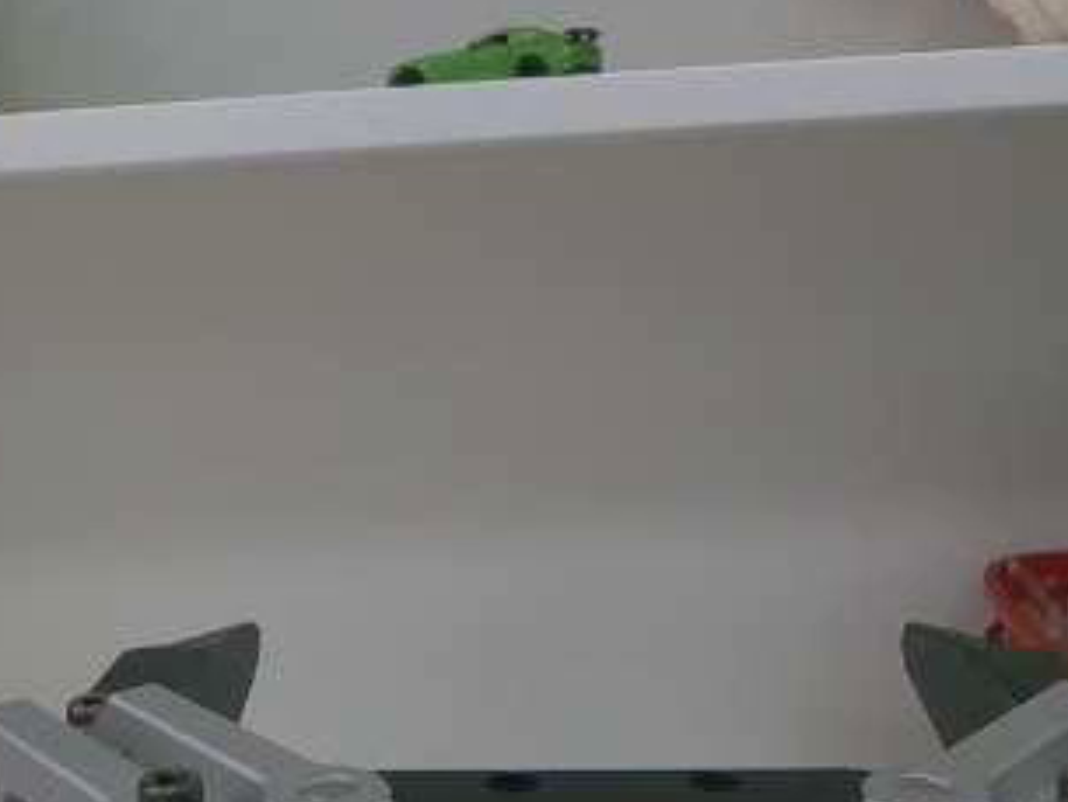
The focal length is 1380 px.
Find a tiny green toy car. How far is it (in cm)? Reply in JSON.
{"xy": [491, 50], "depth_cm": 50.4}
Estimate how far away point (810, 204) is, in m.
0.662
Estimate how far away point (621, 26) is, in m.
0.655
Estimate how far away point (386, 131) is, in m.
0.427
